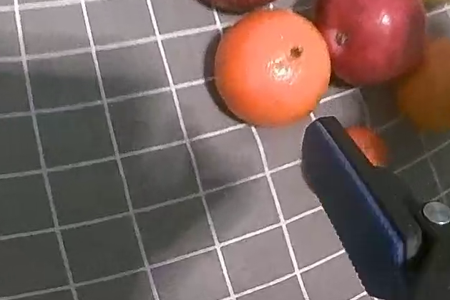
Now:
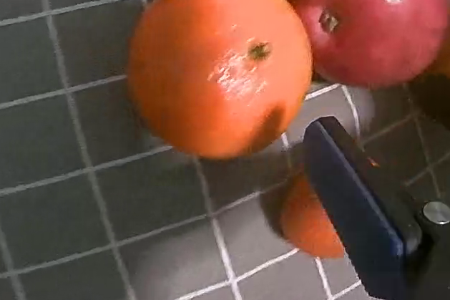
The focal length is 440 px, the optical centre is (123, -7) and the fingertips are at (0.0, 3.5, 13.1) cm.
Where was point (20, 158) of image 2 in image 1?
[140, 132]
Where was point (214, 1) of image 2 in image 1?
[267, 28]
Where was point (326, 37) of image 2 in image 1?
[340, 49]
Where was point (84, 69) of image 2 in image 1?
[182, 74]
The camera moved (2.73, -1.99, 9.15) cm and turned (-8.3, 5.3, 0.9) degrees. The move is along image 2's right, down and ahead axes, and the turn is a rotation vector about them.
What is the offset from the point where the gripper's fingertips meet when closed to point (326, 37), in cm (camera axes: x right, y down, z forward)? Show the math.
In image 1: (340, 49)
Lens distortion: too large to triangulate
Depth by eye ≈ 15.0 cm
Right of the camera ≈ 7.5 cm
Down from the camera ≈ 1.6 cm
From the fingertips = (right, down, depth) - fingertips = (7.5, 1.6, 15.0) - (0.0, 3.5, 13.1) = (7.5, -1.9, 1.9) cm
Would closing now pinch that exact spot? no
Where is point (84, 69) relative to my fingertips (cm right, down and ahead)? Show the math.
In image 1: (182, 74)
Lens distortion: small
Without the rotation = (182, 74) rotated by (8.3, -5.3, -0.9) degrees = (141, 8)
Shift in y = 8 - 69 = -61 px
Pixels from centre = 8 - (-7) = 15 px
Depth = (focal length * move down - pixels from centre * move ahead) / shift = (440 * (-1.99) - 15 * 9.15) / (-61) = (-875.6 - 137.25) / (-61) = -1012.85 / (-61) = 16.6 cm
Right of the camera = (x - centre x) * depth / focal length = (84 - 123) * 16.6 / 440 = -1.5 cm
Down from the camera = (y - centre y) * depth / focal length = (69 - (-7)) * 16.6 / 440 = 2.9 cm
From the fingertips = (right, down, depth) - fingertips = (-1.5, 2.9, 16.6) - (0.0, 3.5, 13.1) = (-1.5, -0.6, 3.5) cm
Would closing now pinch that exact spot? no
